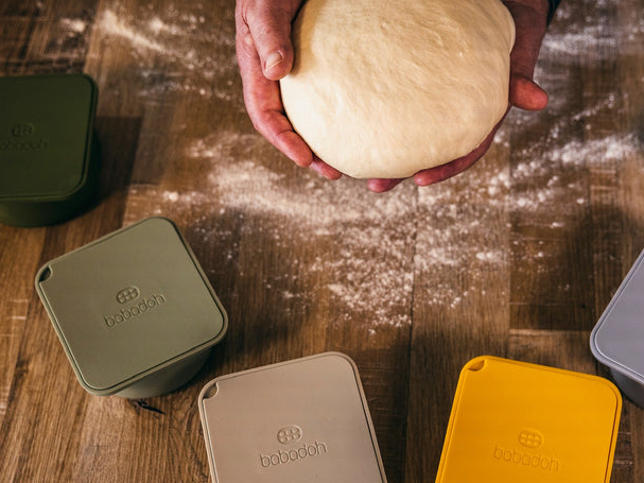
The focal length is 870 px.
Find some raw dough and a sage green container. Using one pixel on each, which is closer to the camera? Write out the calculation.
Raw dough: at (398, 68), depth: about 60.7 cm
Sage green container: at (134, 310), depth: about 68.2 cm
Comparison: 60.7 < 68.2
Closer to the camera: raw dough
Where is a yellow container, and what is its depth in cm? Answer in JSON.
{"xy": [528, 454], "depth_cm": 64.3}
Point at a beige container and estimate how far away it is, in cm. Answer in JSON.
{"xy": [291, 450], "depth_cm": 64.7}
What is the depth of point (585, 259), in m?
0.781
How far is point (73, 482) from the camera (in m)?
0.708
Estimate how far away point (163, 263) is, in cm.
69.9
